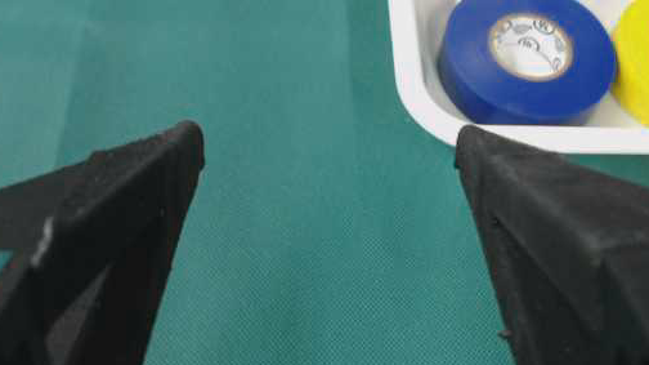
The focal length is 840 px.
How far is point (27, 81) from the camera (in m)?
0.35
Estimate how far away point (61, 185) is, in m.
0.11
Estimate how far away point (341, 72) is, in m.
0.37
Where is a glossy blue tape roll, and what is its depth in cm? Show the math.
Position in the image: (528, 57)
Edges: (441, 52), (614, 52)
Size in the image = 614 - 441 = 173 px
Physical size ≈ 7.7 cm
Distance from the camera = focal length · physical size / size in the image = 840 · 7.7 / 173 = 37.4 cm
